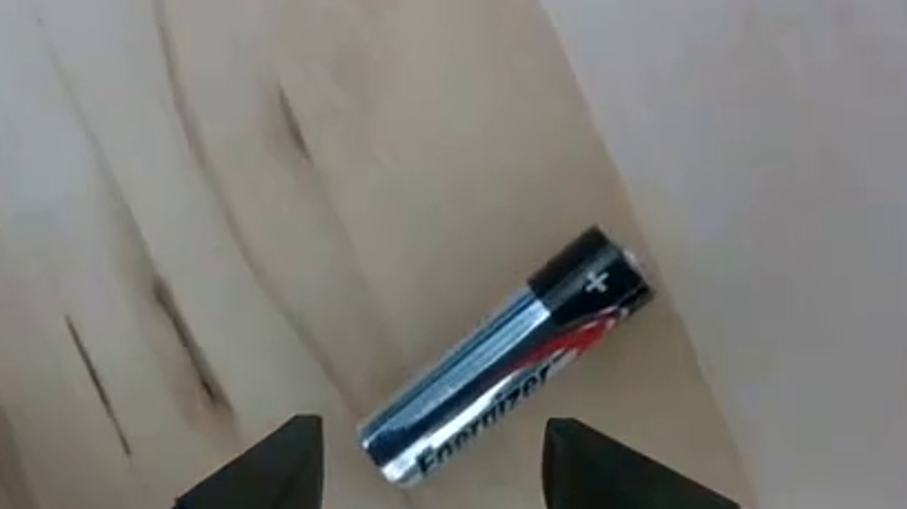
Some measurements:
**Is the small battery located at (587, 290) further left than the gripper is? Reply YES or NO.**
NO

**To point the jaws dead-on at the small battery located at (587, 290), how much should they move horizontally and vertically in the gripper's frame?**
It's 0.021 metres to the right and 0.024 metres up in the gripper's frame.

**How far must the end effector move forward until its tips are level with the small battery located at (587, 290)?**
Something like 0.005 metres.

